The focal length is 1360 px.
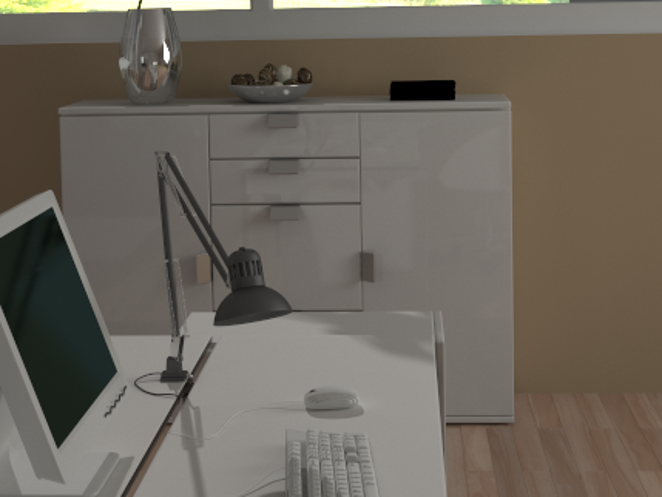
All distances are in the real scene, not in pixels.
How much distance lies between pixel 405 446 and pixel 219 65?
9.10ft

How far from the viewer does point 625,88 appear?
4.82 m

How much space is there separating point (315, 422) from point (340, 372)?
12.6 inches

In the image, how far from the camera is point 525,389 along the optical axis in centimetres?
505

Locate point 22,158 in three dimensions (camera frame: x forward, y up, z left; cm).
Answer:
(499, 33, 114)

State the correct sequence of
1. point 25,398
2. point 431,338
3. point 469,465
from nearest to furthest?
point 25,398
point 431,338
point 469,465

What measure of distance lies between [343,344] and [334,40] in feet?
6.76

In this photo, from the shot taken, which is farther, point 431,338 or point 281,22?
point 281,22

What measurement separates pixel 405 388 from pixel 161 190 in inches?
24.5

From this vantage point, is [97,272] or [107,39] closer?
[97,272]

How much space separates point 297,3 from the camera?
494cm

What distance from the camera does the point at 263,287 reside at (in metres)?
2.37

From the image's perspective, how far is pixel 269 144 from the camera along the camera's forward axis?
4552 mm

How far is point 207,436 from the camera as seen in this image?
2424mm

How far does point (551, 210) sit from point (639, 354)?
0.61 metres

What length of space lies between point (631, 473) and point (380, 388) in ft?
5.84

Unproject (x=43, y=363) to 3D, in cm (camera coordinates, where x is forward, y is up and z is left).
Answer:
(207, -17, 43)

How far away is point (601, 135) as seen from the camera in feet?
15.9

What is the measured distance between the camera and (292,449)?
7.34ft

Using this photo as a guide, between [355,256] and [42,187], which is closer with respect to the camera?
[355,256]

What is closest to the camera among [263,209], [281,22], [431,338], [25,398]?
[25,398]

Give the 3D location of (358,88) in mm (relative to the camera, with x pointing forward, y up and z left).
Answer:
(4871, 576, -100)

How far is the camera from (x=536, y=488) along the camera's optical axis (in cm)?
411
